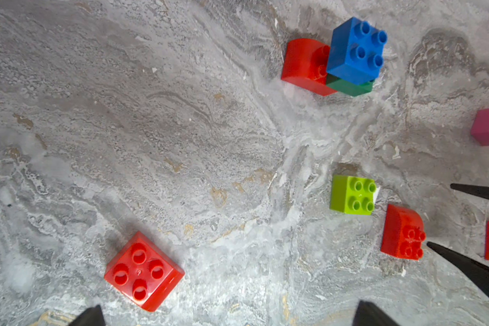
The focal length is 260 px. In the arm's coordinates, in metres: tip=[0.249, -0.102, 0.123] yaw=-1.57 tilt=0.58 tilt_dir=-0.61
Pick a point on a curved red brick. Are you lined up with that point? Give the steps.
Curved red brick: pixel (303, 65)
Where the gripper would land: (178, 238)
Gap right in the image ≈ 0.096 m
Gap up in the image ≈ 0.127 m
Image right, in the arm's axes = (cos(yaw), sin(yaw)) = (cos(-1.57), sin(-1.57)) = (0.001, -1.000)
Image up, in the arm's axes = (-sin(yaw), cos(yaw)) = (1.000, 0.001)
Move = gap right · image right + gap up · image up = 0.096 · (0.001, -1.000) + 0.127 · (1.000, 0.001) = (0.127, -0.096) m
New position = tip + move = (0.249, -0.102) + (0.127, -0.096) = (0.376, -0.198) m
Distance to move = √(0.127² + (-0.096)²) = 0.159 m
Lined up (within 0.02 m)? 0.159 ≥ 0.02, so no
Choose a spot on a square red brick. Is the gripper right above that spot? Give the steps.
Square red brick: pixel (144, 270)
Where the gripper would land: (178, 238)
Gap right in the image ≈ -0.026 m
Gap up in the image ≈ -0.013 m
Image right, in the arm's axes = (cos(yaw), sin(yaw)) = (cos(-1.57), sin(-1.57)) = (0.001, -1.000)
Image up, in the arm's axes = (-sin(yaw), cos(yaw)) = (1.000, 0.001)
Move = gap right · image right + gap up · image up = -0.026 · (0.001, -1.000) + (-0.013) · (1.000, 0.001) = (-0.013, 0.026) m
New position = tip + move = (0.249, -0.102) + (-0.013, 0.026) = (0.236, -0.076) m
Distance to move = √((-0.013)² + 0.026²) = 0.029 m
Lined up (within 0.02 m)? 0.029 ≥ 0.02, so no
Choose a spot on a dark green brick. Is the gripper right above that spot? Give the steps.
Dark green brick: pixel (349, 87)
Where the gripper would land: (178, 238)
Gap right in the image ≈ 0.131 m
Gap up in the image ≈ 0.110 m
Image right, in the arm's axes = (cos(yaw), sin(yaw)) = (cos(-1.57), sin(-1.57)) = (0.001, -1.000)
Image up, in the arm's axes = (-sin(yaw), cos(yaw)) = (1.000, 0.001)
Move = gap right · image right + gap up · image up = 0.131 · (0.001, -1.000) + 0.110 · (1.000, 0.001) = (0.110, -0.131) m
New position = tip + move = (0.249, -0.102) + (0.110, -0.131) = (0.359, -0.233) m
Distance to move = √(0.110² + (-0.131)²) = 0.171 m
Lined up (within 0.02 m)? 0.171 ≥ 0.02, so no
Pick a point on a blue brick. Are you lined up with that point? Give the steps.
Blue brick: pixel (356, 51)
Where the gripper would land: (178, 238)
Gap right in the image ≈ 0.106 m
Gap up in the image ≈ 0.122 m
Image right, in the arm's axes = (cos(yaw), sin(yaw)) = (cos(-1.57), sin(-1.57)) = (0.001, -1.000)
Image up, in the arm's axes = (-sin(yaw), cos(yaw)) = (1.000, 0.001)
Move = gap right · image right + gap up · image up = 0.106 · (0.001, -1.000) + 0.122 · (1.000, 0.001) = (0.122, -0.106) m
New position = tip + move = (0.249, -0.102) + (0.122, -0.106) = (0.371, -0.208) m
Distance to move = √(0.122² + (-0.106)²) = 0.162 m
Lined up (within 0.02 m)? 0.162 ≥ 0.02, so no
